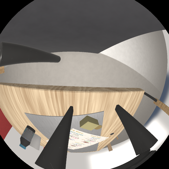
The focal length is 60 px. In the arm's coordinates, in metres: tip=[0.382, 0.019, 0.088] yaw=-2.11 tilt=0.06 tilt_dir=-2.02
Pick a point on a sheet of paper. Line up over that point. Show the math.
Sheet of paper: pixel (82, 139)
Where the gripper would land: (94, 105)
Error right in the image ≈ -0.023 m
Error up in the image ≈ -0.191 m
Image right, in the arm's axes = (cos(yaw), sin(yaw)) = (cos(-2.11), sin(-2.11)) = (-0.513, -0.858)
Image up, in the arm's axes = (-sin(yaw), cos(yaw)) = (0.858, -0.513)
Move = error right × image right + error up × image up = -0.023 × (-0.513, -0.858) + (-0.191) × (0.858, -0.513) = (-0.152, 0.118) m
Target = tip + move = (0.382, 0.019) + (-0.152, 0.118) = (0.230, 0.137) m
Length of the move = √((-0.152)² + 0.118²) = 0.192 m
Lined up before the move (within 0.02 m)? 0.192 ≥ 0.02, so no
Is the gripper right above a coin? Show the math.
Coin: pixel (98, 127)
Where the gripper would land: (94, 105)
Error right in the image ≈ 0.024 m
Error up in the image ≈ -0.088 m
Image right, in the arm's axes = (cos(yaw), sin(yaw)) = (cos(-2.11), sin(-2.11)) = (-0.513, -0.858)
Image up, in the arm's axes = (-sin(yaw), cos(yaw)) = (0.858, -0.513)
Move = error right × image right + error up × image up = 0.024 × (-0.513, -0.858) + (-0.088) × (0.858, -0.513) = (-0.088, 0.025) m
Target = tip + move = (0.382, 0.019) + (-0.088, 0.025) = (0.294, 0.044) m
Length of the move = √((-0.088)² + 0.025²) = 0.091 m
Lined up (within 0.02 m)? 0.091 ≥ 0.02, so no
